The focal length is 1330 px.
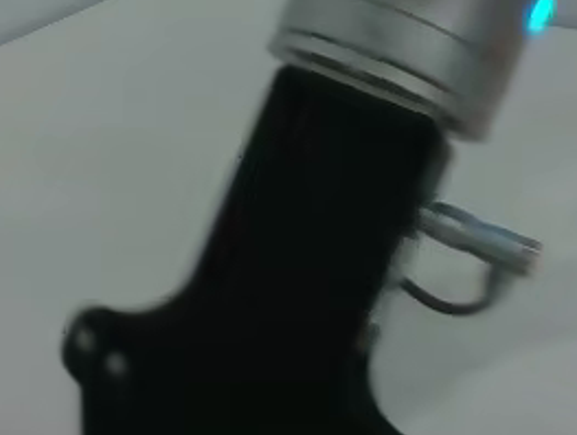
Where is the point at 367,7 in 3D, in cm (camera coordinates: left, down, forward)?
(-1.6, -4.3, 27.7)

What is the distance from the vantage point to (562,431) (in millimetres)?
462

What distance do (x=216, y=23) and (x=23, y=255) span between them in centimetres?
36.2

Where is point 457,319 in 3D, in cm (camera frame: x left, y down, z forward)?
(-6.6, 4.0, 52.8)

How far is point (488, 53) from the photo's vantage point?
0.924 ft

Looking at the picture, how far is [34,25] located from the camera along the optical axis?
82.8 centimetres

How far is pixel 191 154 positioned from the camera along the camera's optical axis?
66.1cm

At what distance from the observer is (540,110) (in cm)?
76.2

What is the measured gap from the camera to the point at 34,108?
70.1 centimetres

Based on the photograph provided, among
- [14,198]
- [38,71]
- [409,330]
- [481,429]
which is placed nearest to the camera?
[481,429]

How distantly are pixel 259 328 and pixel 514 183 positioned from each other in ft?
1.29

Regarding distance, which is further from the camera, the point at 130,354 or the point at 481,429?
the point at 481,429

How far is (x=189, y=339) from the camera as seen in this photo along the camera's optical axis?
294 millimetres

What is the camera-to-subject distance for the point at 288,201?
28.4 cm

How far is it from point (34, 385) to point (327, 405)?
0.634ft

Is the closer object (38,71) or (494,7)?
(494,7)

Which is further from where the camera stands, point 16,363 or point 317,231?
point 16,363

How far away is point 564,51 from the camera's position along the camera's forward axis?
2.870ft

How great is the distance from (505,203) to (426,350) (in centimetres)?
15.4

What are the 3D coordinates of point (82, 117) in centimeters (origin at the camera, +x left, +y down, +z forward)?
(10.8, -5.3, 69.7)

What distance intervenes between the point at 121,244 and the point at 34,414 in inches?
5.18

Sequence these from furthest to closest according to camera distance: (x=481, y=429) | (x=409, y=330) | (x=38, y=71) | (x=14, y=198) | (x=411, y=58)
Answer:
(x=38, y=71), (x=14, y=198), (x=409, y=330), (x=481, y=429), (x=411, y=58)
